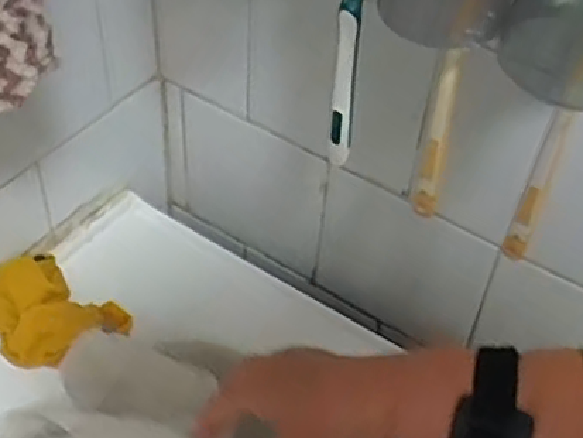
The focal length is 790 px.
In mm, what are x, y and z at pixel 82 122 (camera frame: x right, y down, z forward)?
(-167, -78, 650)

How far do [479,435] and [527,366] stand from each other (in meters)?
0.046

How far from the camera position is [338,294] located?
758 millimetres

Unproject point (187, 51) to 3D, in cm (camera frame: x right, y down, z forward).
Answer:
(-8.8, -14.3, 67.8)

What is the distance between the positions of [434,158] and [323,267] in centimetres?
32.0

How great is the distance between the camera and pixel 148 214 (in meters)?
0.739

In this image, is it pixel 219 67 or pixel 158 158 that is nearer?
pixel 219 67

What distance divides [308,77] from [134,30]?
0.513 ft

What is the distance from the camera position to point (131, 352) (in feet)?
1.855

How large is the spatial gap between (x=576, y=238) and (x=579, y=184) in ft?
0.153

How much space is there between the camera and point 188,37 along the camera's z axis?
66.7 centimetres

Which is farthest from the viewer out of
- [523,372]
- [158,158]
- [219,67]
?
[158,158]

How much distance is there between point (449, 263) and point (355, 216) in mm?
88

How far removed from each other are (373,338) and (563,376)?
276 millimetres

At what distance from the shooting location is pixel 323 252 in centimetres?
72.2

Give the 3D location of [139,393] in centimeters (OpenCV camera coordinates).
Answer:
(-10.3, 11.9, 55.6)

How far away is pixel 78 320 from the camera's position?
2.034 ft

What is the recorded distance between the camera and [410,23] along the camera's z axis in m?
0.358

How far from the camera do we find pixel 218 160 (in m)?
0.737

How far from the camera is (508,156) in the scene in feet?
2.001

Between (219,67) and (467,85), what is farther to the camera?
(219,67)

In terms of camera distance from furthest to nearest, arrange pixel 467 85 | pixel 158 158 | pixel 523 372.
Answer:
1. pixel 158 158
2. pixel 467 85
3. pixel 523 372
